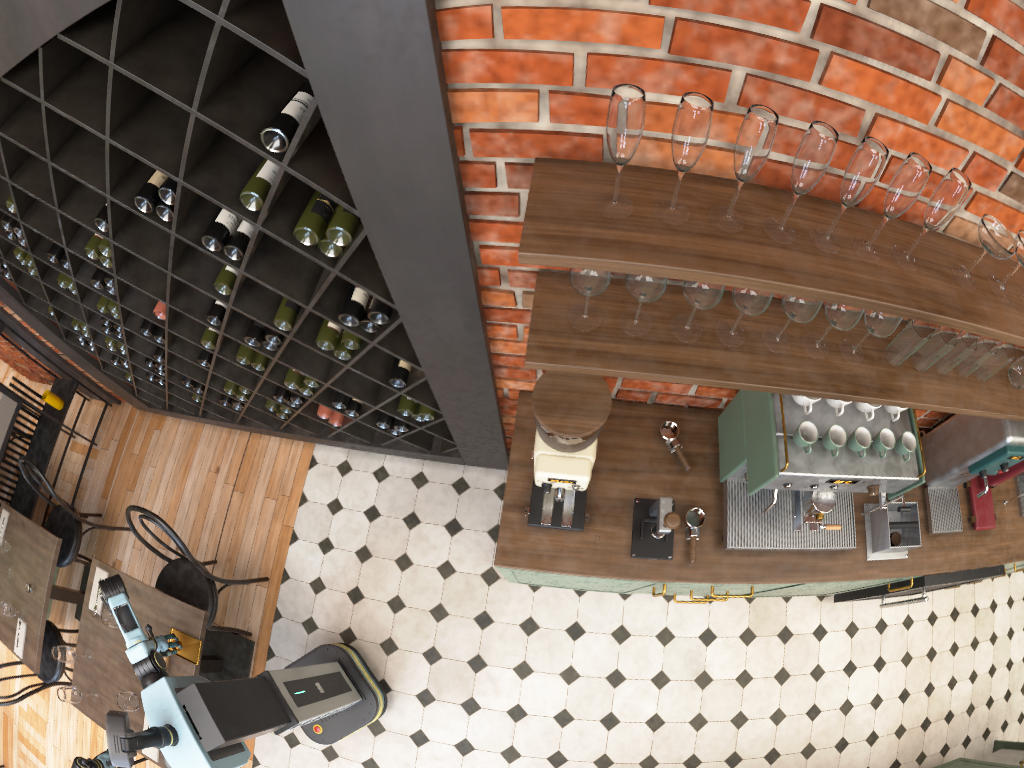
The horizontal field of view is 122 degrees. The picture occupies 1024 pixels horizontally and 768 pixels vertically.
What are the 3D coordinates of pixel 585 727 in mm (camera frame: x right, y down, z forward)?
(352, 1647, 1891)

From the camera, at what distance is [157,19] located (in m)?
0.644

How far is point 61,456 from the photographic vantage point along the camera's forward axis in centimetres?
267.5

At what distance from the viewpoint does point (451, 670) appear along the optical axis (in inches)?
81.05

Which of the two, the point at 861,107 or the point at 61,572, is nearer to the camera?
the point at 861,107

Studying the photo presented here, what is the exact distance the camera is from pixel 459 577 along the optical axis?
7.476 ft

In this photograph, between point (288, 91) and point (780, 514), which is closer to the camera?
point (288, 91)

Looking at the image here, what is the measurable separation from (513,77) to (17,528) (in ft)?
10.903

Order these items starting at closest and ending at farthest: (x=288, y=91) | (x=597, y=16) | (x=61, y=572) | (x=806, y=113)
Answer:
(x=597, y=16)
(x=806, y=113)
(x=288, y=91)
(x=61, y=572)

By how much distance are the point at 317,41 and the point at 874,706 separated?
3503 mm

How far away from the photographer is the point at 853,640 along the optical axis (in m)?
1.925

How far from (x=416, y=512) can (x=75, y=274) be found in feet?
6.591

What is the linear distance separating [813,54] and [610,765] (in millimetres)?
2671

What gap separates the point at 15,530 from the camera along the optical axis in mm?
1646

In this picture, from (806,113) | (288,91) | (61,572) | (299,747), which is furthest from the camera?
(61,572)

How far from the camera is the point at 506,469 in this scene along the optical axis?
2512 millimetres

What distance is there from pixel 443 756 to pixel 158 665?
1476 millimetres

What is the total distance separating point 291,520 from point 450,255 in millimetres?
2043

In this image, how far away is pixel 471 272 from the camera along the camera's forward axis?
1.129 meters

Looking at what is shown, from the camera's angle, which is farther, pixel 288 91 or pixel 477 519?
pixel 477 519

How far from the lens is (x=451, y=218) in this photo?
3.196ft

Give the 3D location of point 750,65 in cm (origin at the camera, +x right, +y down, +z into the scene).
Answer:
(38.0, -50.8, 58.7)

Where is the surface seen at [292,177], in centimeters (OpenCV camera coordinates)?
(-60.7, -57.1, 115.6)
